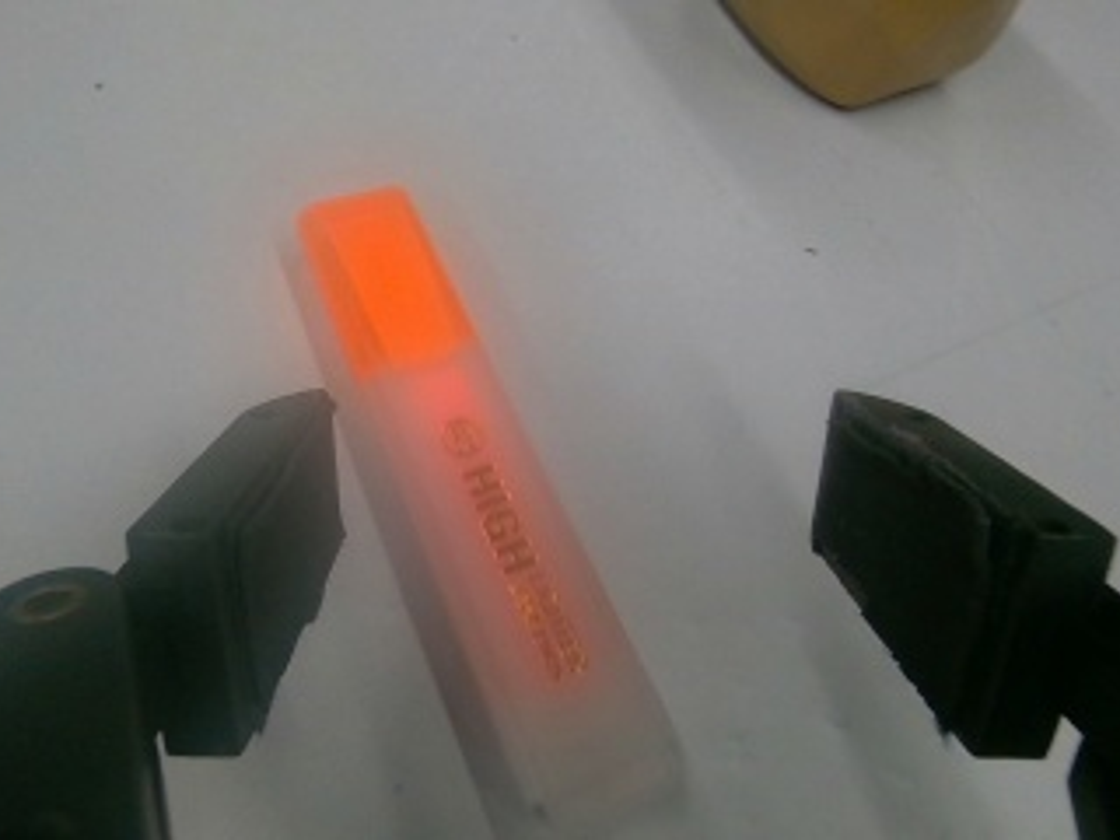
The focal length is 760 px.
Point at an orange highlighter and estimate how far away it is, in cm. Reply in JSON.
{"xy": [558, 712], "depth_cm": 11.3}
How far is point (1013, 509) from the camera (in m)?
0.068
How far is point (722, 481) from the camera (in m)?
0.150
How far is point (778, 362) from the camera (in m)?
0.165
